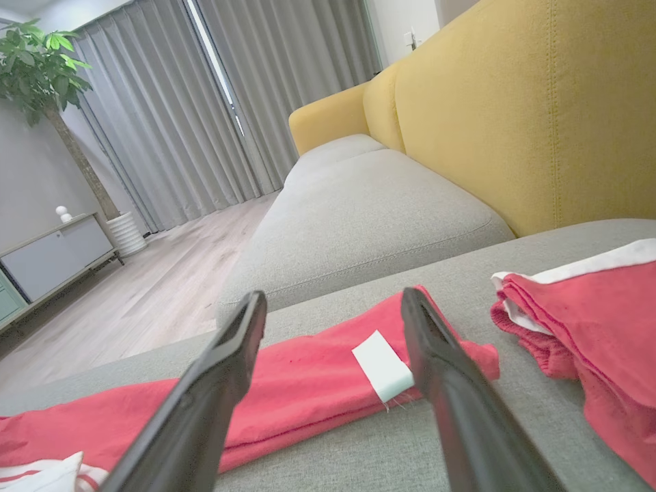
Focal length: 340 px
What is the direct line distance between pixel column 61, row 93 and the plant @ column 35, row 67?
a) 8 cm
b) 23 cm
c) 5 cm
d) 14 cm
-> b)
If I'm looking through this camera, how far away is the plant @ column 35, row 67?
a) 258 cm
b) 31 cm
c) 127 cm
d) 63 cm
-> a)
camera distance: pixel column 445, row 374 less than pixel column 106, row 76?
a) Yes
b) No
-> a)
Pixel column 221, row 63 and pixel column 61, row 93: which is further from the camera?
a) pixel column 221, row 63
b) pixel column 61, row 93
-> a)
